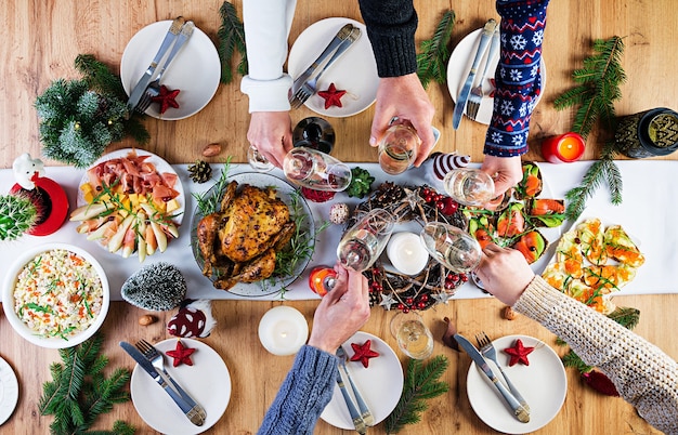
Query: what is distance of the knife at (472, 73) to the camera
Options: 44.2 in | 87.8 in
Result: 44.2 in
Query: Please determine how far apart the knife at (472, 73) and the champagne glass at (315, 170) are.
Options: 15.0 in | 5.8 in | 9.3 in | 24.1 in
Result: 15.0 in
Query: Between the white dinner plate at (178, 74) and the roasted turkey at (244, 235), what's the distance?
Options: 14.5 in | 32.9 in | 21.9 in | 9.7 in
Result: 14.5 in
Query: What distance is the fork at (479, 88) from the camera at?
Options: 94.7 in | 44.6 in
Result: 44.6 in
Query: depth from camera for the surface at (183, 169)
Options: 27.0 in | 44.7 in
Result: 44.7 in
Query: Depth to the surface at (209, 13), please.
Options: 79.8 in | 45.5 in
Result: 45.5 in
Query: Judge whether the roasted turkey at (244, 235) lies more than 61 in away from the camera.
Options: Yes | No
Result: No
